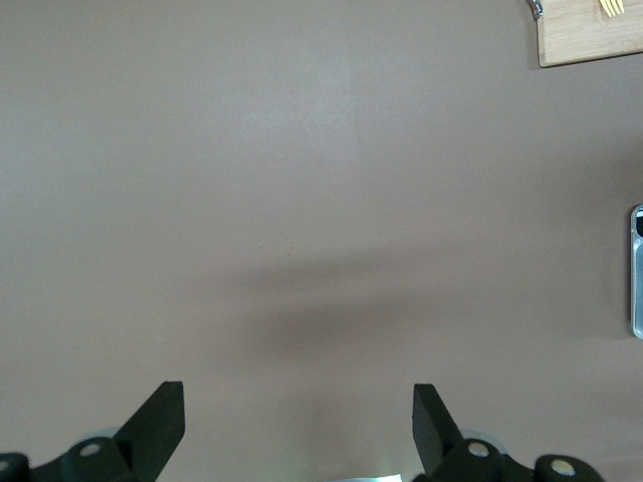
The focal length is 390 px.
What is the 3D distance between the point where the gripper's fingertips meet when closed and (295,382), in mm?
467

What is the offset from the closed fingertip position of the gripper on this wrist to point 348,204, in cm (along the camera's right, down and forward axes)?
(4.4, -12.0, 38.8)

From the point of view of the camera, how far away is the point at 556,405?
0.607 metres

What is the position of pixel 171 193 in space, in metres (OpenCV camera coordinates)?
(-0.218, -0.074, 0.552)

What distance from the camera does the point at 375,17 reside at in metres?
0.505

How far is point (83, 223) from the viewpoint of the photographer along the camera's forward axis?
22.12 inches

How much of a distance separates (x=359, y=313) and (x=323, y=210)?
0.164 m

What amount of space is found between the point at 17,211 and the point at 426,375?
65.3 cm

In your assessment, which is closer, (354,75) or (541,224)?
(354,75)

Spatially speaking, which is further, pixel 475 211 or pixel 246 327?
pixel 246 327

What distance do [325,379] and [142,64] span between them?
0.520 m

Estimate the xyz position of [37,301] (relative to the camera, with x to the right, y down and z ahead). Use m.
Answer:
(-0.435, 0.086, 0.585)

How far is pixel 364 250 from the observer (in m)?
0.564

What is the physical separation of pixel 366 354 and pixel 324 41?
0.449 metres

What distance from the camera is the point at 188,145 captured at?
53.9 centimetres

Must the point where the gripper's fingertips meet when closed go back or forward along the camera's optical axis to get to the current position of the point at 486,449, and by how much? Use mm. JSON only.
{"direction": "back", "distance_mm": 62}

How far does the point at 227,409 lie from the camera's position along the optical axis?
2.020 feet

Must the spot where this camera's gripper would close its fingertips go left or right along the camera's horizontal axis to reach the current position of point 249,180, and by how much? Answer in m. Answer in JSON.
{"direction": "left", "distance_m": 0.095}

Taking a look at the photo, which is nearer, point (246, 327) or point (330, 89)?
point (330, 89)

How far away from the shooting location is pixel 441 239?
560mm

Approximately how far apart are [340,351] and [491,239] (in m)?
0.279

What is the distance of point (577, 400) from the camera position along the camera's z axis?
60.4cm

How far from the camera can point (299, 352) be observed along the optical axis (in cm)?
59.6

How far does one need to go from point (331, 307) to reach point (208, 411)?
0.261 m

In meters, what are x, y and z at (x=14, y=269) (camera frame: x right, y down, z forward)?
(-0.463, 0.036, 0.576)
